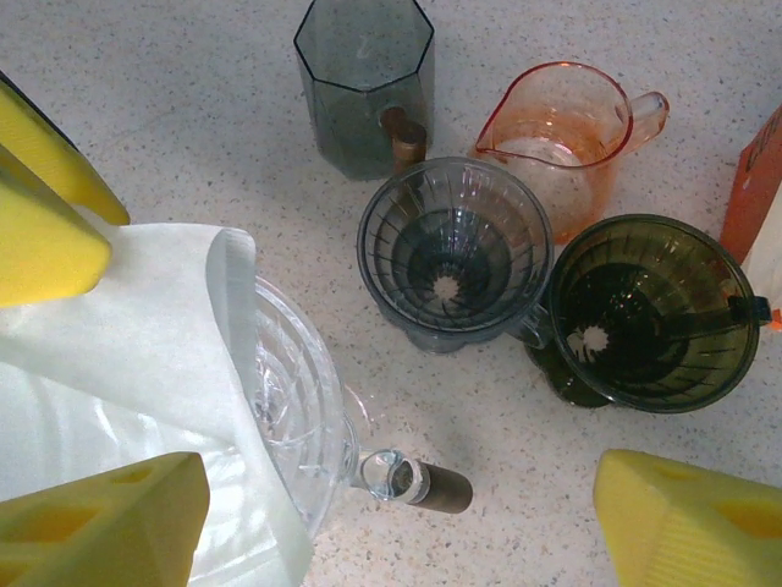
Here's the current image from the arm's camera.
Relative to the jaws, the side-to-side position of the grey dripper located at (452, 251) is 3.7 cm right.
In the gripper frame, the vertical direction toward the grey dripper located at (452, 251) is down.
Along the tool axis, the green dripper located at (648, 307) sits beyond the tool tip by 19.4 cm.
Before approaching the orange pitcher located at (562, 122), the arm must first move 11.9 cm right and 3.4 cm up.
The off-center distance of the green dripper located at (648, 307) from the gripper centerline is 15.6 cm right.
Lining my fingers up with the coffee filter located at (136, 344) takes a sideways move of 7.6 cm left.
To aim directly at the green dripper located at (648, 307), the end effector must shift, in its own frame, down.
